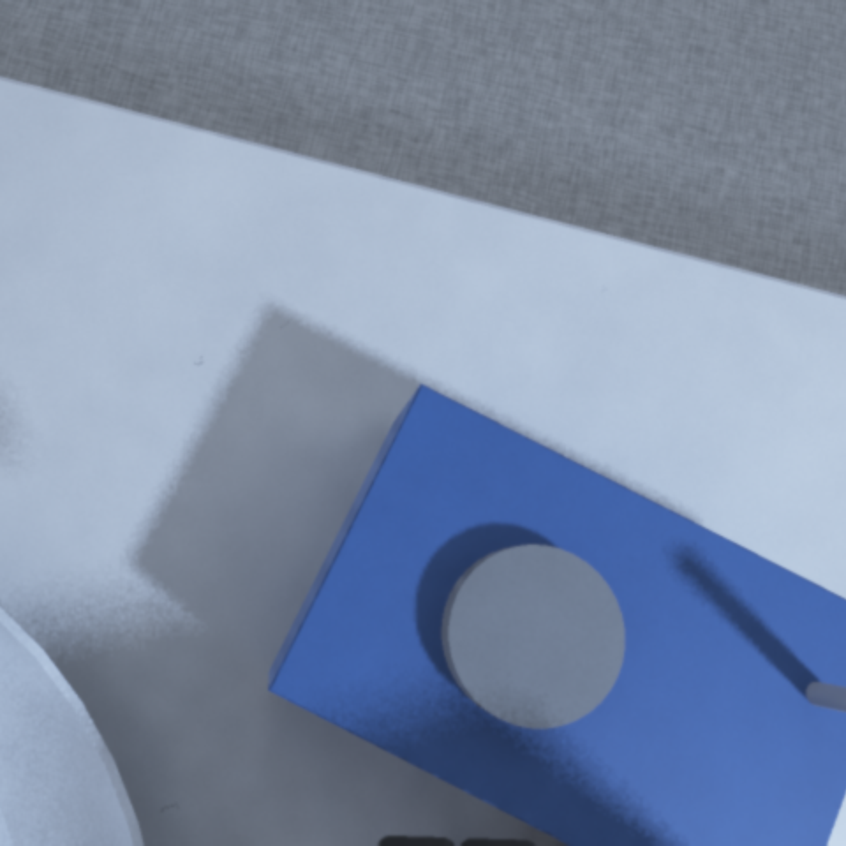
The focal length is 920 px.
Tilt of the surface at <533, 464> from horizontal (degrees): 0°
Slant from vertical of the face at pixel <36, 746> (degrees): 56°
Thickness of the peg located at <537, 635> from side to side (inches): 1.3 in
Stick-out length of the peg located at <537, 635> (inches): 0.3 in
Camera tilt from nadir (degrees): 14°
